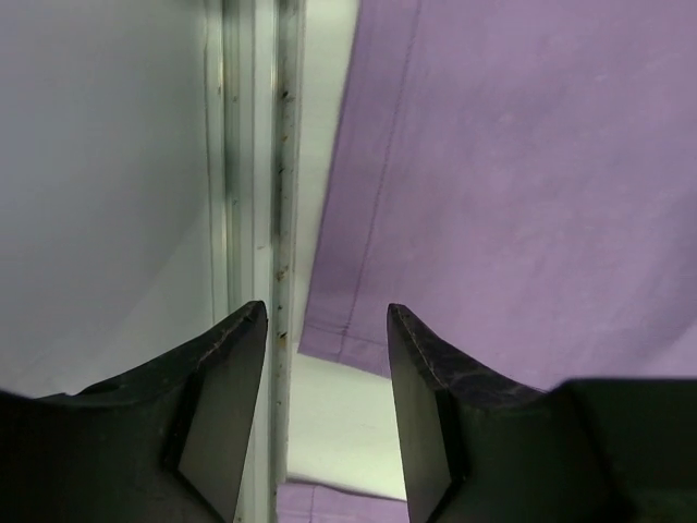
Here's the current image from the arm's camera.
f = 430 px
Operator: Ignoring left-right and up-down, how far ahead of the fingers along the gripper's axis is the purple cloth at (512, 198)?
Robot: ~1.6 inches
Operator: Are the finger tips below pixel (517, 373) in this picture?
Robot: No
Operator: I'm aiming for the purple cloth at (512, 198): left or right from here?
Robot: Right
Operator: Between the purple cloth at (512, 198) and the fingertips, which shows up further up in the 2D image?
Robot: The purple cloth at (512, 198)
